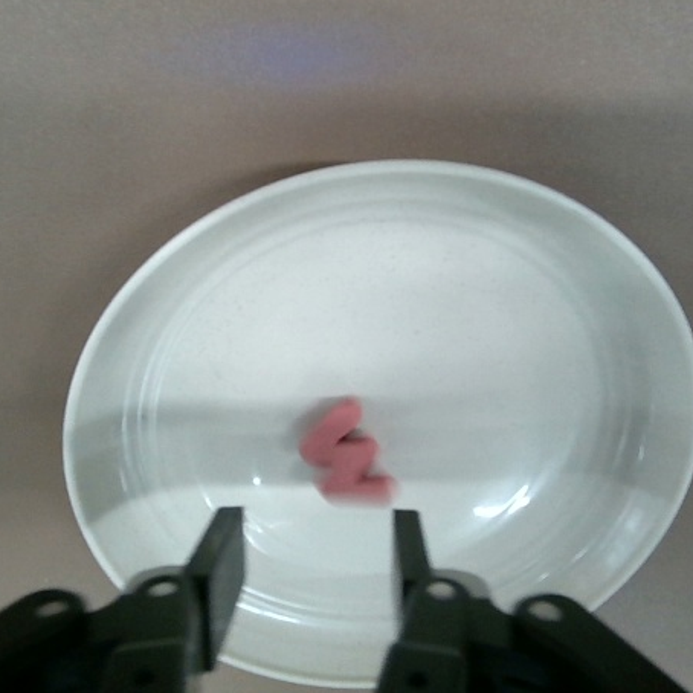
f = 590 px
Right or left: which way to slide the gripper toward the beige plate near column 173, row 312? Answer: Left.
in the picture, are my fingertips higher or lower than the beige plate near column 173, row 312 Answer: Lower.
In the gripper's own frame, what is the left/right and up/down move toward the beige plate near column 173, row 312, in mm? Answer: Left 43 mm; up 63 mm.
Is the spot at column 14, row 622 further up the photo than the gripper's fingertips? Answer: No.
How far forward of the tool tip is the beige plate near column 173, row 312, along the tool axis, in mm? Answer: Roughly 15 mm.
